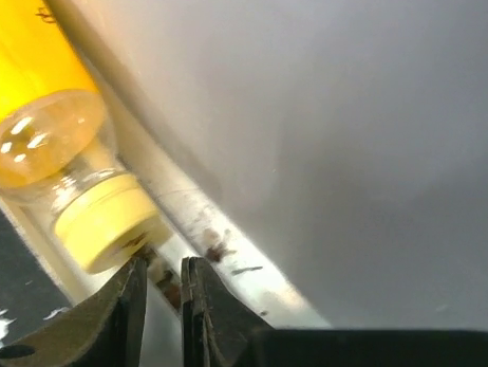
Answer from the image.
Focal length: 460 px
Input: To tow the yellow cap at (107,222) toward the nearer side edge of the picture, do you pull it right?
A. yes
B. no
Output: B
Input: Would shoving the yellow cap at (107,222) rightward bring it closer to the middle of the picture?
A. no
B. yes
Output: B
